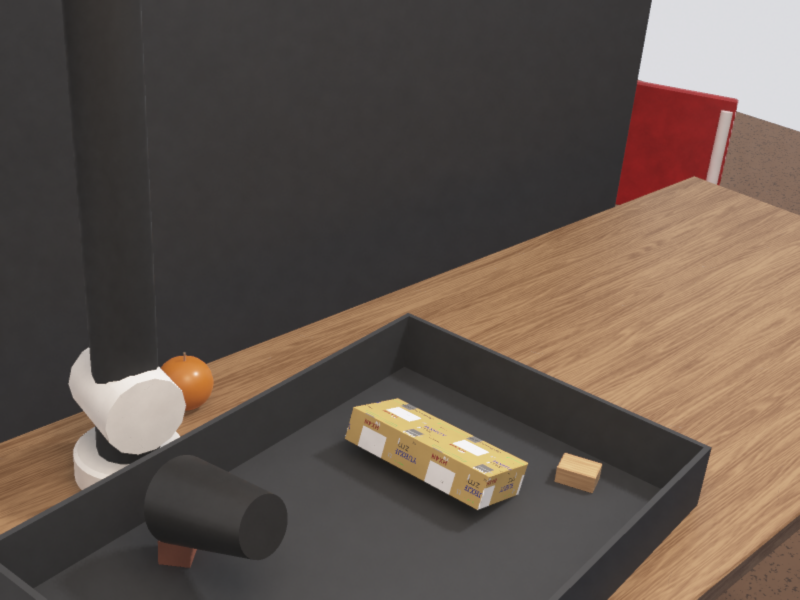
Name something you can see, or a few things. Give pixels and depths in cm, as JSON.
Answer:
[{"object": "block", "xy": [578, 473], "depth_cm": 121.3}, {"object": "box", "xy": [436, 452], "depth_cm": 116.2}]

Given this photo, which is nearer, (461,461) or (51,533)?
(51,533)

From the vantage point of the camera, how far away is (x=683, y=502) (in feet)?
3.843

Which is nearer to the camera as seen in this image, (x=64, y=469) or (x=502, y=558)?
(x=502, y=558)

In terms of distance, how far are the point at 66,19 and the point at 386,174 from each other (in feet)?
2.750

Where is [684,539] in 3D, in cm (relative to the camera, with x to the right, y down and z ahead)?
(29.0, 24.4, 116.7)

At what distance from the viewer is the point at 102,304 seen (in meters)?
1.062

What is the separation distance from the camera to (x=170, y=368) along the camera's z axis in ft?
4.184

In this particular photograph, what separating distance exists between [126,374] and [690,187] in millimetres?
1260

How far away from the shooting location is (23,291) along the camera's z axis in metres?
1.362

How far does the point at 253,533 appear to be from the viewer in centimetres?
96.8

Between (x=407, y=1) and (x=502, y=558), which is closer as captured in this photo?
(x=502, y=558)

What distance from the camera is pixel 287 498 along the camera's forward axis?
1.171 m

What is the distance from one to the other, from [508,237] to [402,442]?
913 mm

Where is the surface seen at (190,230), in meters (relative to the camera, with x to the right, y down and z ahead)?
(-0.277, -0.092, 1.509)

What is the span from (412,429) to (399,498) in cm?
7.3

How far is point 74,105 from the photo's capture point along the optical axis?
978 mm

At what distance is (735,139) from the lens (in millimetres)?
5146
